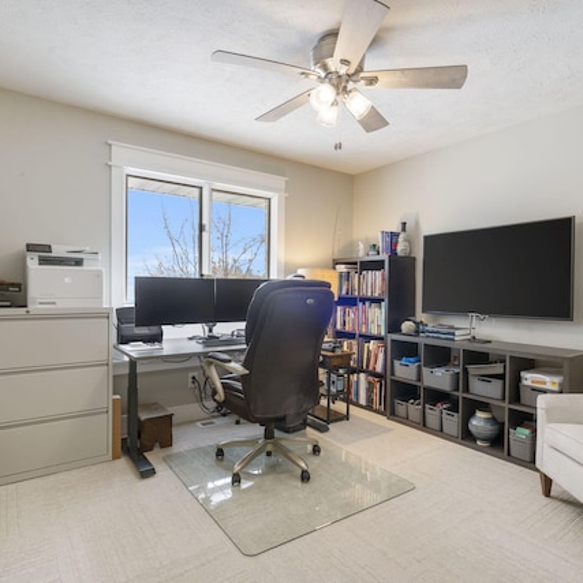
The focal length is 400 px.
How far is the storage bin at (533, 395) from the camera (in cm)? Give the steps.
Opposite edges: (519, 384), (547, 392)
Real span ≈ 19.4 cm
Apparent span = √((547 − 519)² + (392 − 384)²) = 29 px
Distance = focal length × real span / apparent span = 400 × 19.4 / 29 = 267.6 cm
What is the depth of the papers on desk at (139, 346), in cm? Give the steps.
Opposite edges: (121, 345), (162, 345)
Real span ≈ 29.2 cm
Apparent span = 162 − 121 = 41 px
Distance = focal length × real span / apparent span = 400 × 29.2 / 41 = 284.9 cm
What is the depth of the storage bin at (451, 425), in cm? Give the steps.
Opposite edges: (450, 410), (450, 436)
Real span ≈ 20.4 cm
Apparent span = 436 − 410 = 26 px
Distance = focal length × real span / apparent span = 400 × 20.4 / 26 = 313.8 cm
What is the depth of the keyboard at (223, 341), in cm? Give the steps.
Opposite edges: (197, 341), (244, 340)
Real span ≈ 36.7 cm
Apparent span = √((244 − 197)² + (341 − 340)²) = 47 px
Distance = focal length × real span / apparent span = 400 × 36.7 / 47 = 312.3 cm
